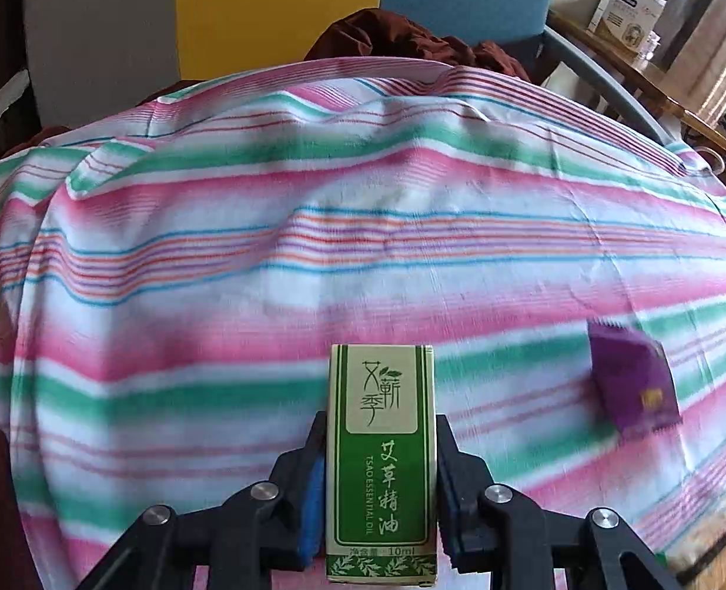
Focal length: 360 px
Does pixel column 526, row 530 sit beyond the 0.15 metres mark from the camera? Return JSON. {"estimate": false}
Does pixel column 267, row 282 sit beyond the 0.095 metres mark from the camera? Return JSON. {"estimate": true}
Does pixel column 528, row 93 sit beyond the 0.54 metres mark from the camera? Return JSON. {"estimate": false}
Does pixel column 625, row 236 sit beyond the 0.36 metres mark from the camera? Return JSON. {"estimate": false}
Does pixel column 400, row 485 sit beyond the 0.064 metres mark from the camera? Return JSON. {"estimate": true}
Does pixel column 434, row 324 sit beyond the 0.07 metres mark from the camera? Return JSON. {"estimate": true}
